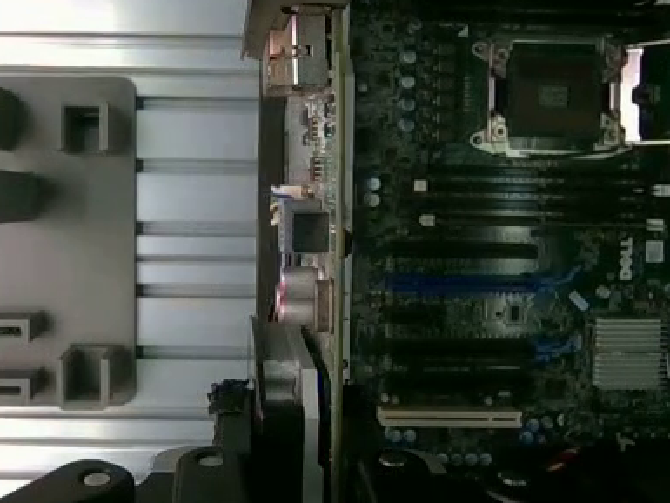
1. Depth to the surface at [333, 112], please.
The surface at [333, 112] lies at roughly 141 millimetres from the camera.
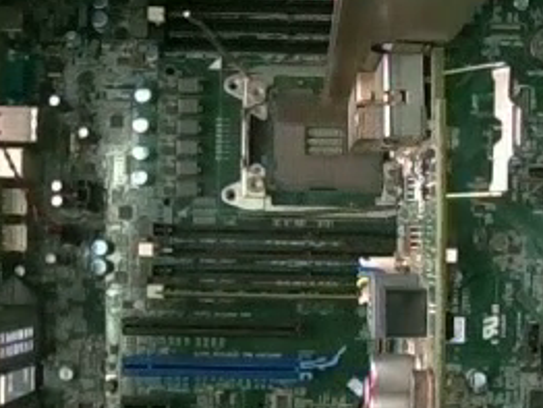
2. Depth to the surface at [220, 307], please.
The surface at [220, 307] lies at roughly 415 millimetres from the camera.
